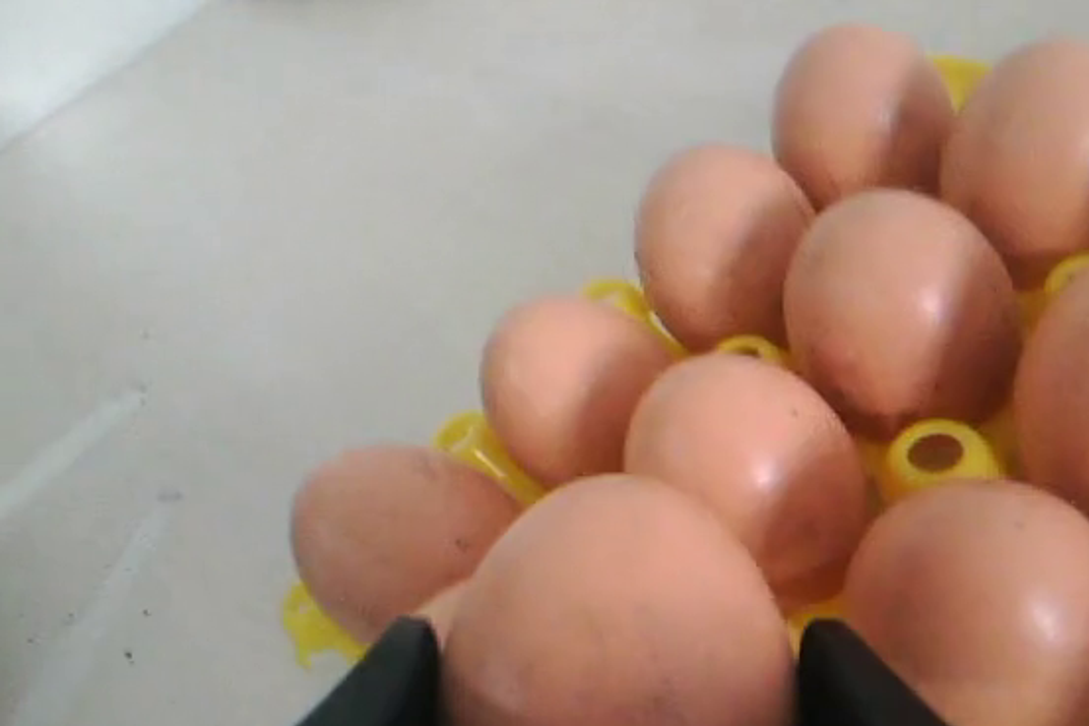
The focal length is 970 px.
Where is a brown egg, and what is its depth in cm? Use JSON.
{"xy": [619, 673], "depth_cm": 9.4}
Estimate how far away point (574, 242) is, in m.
0.34
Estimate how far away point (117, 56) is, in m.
0.67
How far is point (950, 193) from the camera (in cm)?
20.5
